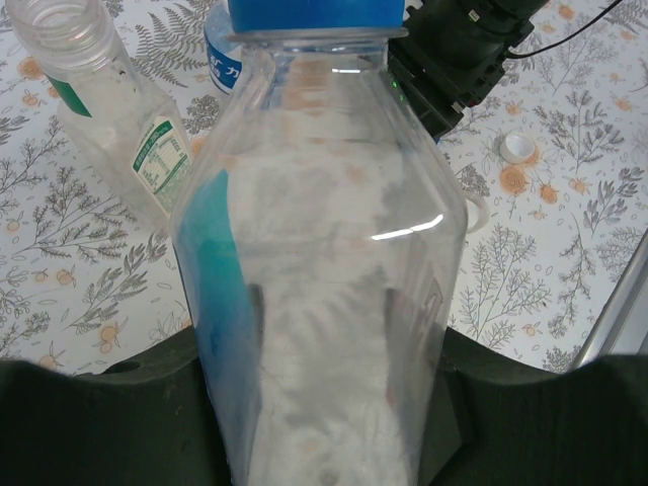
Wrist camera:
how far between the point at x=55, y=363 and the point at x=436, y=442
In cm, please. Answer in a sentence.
The direct distance between the point at x=55, y=363 and the point at x=436, y=442 works out to 32.8 cm.
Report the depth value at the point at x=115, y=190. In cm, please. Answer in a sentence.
The point at x=115, y=190 appears at a camera distance of 28.7 cm.
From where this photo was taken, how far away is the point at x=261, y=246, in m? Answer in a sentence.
The point at x=261, y=246 has a depth from the camera of 0.065 m.
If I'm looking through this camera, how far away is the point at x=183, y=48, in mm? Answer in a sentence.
Along the camera's viewing axis, the point at x=183, y=48 is 422 mm out.
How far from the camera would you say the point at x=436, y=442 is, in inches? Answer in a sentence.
From the lens, the point at x=436, y=442 is about 2.9 in away.
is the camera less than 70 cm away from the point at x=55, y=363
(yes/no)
yes
